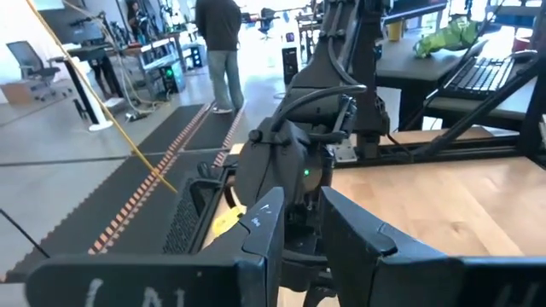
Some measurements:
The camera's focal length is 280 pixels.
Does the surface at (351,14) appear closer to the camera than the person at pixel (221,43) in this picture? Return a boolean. true
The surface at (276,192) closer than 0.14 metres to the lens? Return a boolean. true
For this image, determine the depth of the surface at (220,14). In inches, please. 108.6 inches
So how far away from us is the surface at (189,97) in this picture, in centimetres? 437.2 centimetres
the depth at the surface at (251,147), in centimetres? 24.1 centimetres
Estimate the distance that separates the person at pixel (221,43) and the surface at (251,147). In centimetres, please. 299.6 centimetres
